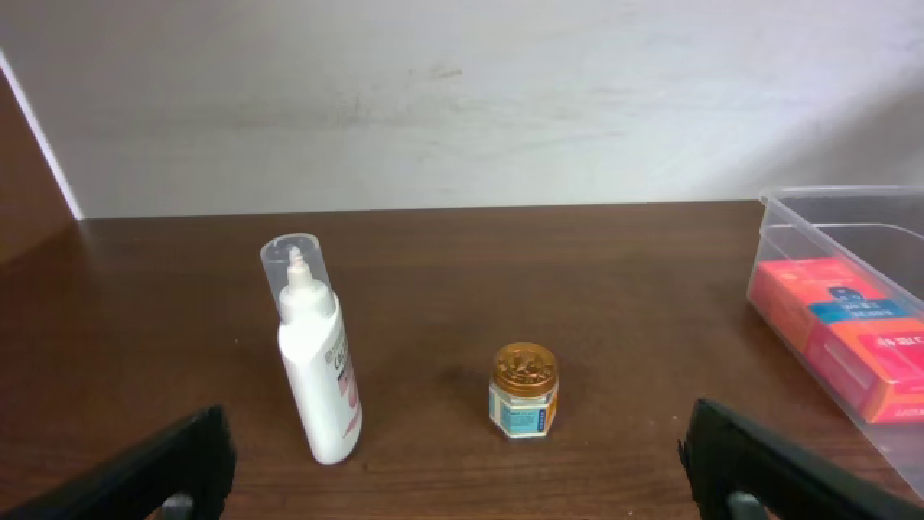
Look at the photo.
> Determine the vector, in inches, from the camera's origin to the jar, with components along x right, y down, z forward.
[1.4, 2.7, 11.1]
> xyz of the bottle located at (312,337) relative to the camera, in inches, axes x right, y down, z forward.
[-3.1, 1.5, 9.4]
